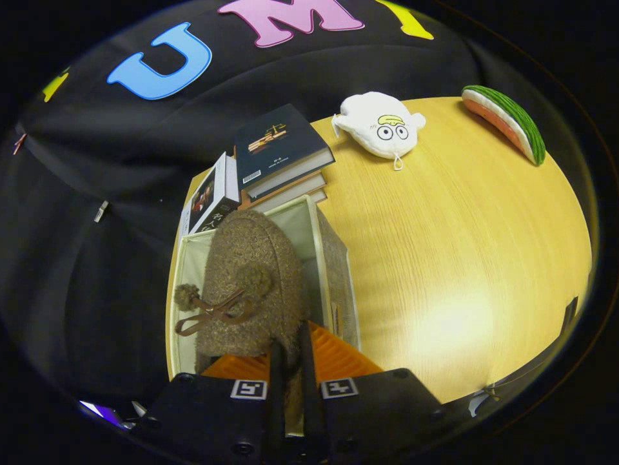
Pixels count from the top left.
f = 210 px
which is deeper the brown fuzzy shoe located at (251, 278) or point (386, 237)
point (386, 237)
How far back from the lens is the tabletop located at (454, 258), in centimetres? Just the number.
26.6
Distance of point (377, 347) from the lens, in centimetres? Just the number.
25.2
